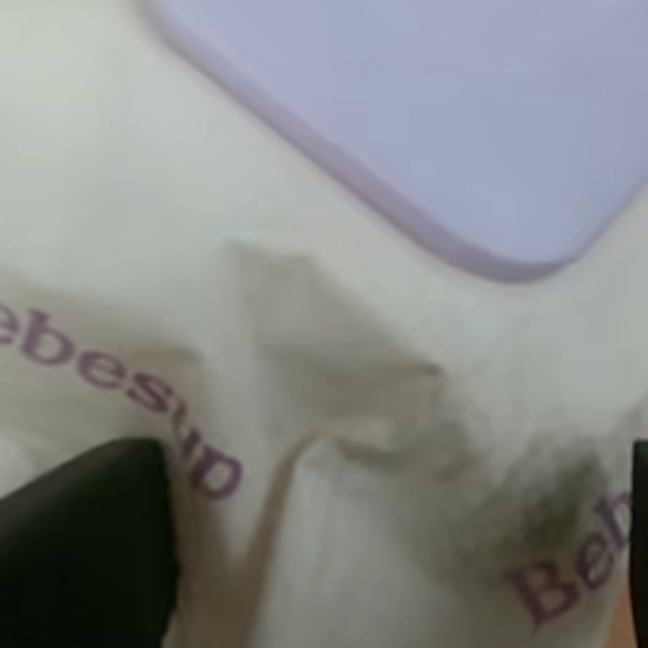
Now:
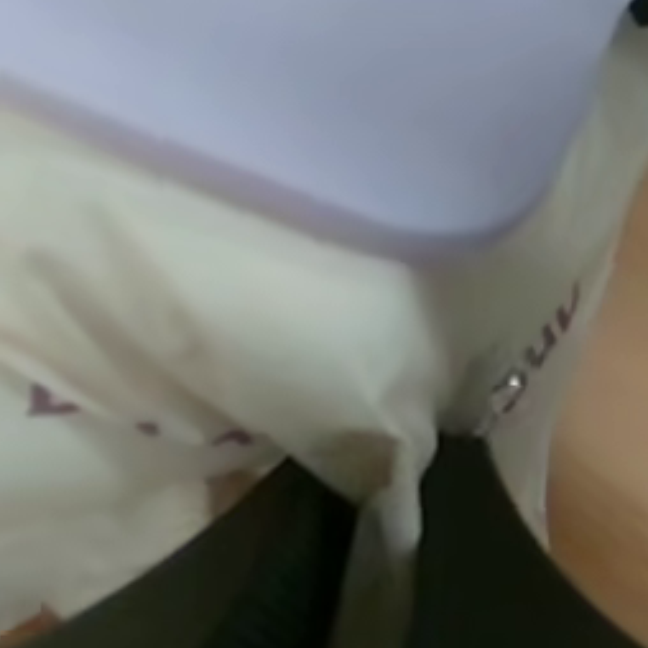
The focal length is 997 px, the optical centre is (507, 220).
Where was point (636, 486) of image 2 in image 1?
out of view
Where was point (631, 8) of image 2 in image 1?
moved
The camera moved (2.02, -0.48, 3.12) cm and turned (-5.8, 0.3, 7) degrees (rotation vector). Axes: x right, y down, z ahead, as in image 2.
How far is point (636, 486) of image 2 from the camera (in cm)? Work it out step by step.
In image 1: out of view, so can't triangulate
Depth ≈ 17.9 cm
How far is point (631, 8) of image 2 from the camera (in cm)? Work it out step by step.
In image 1: it moved, so can't triangulate
Depth ≈ 12.1 cm
